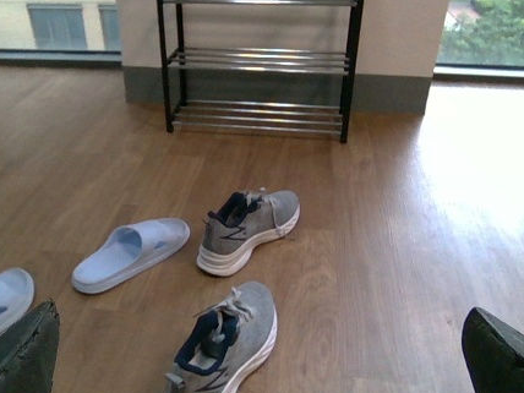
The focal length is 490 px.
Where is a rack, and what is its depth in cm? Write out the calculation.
Location: (190, 112)
Opposite edges: (159, 26), (359, 26)
Size in the image = 359 - 159 = 200 px
Actual size ≈ 58.4 cm
Depth = focal length × actual size / size in the image = 490 × 58.4 / 200 = 143.1 cm
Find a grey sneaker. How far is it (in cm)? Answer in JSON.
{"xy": [230, 342], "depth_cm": 61.7}
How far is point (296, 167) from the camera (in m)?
1.235
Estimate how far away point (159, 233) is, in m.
0.888
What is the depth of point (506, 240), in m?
0.953
